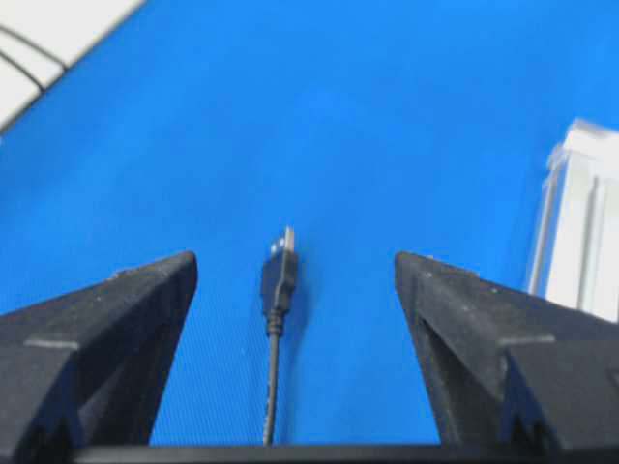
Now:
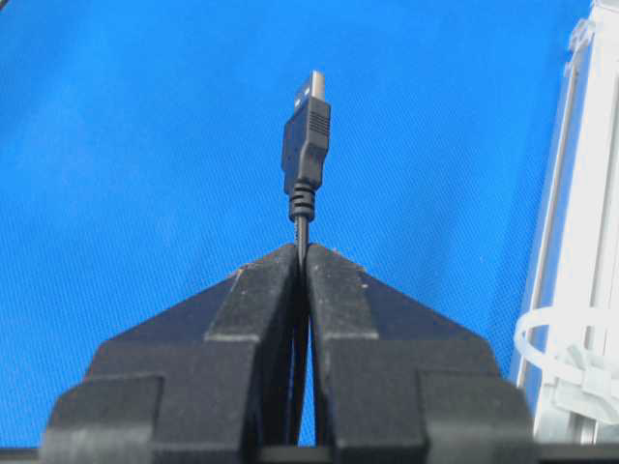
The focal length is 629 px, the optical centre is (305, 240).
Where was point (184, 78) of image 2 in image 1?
[201, 163]
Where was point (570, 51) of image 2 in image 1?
[548, 169]
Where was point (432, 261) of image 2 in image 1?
hidden
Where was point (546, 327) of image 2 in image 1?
hidden
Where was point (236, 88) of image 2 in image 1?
[247, 176]
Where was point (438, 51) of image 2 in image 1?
[430, 161]
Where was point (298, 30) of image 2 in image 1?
[306, 131]
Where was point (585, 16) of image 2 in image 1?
[561, 141]
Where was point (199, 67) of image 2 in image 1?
[215, 155]
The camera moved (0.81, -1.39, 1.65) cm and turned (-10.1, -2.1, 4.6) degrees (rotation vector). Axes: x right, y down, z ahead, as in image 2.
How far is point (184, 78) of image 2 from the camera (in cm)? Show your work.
Same point in image 1: (201, 163)
Lens distortion: small
With the camera's turn undone = (201, 163) rotated by (10.1, 2.1, -4.6) degrees = (211, 56)
Shift in x = 211 − 184 = 27 px
Pixels from centre = 211 − 305 = -94 px
Depth = (focal length × move right − pixels from centre × move ahead) ÷ shift = (629 × 0.81 − (-94) × 1.65) ÷ 27 = (509.49 − (-155.1)) ÷ 27 = 664.59 ÷ 27 = 24.6 cm
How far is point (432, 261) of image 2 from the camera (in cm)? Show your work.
Same point in image 1: hidden, so can't triangulate
Depth ≈ 23.1 cm
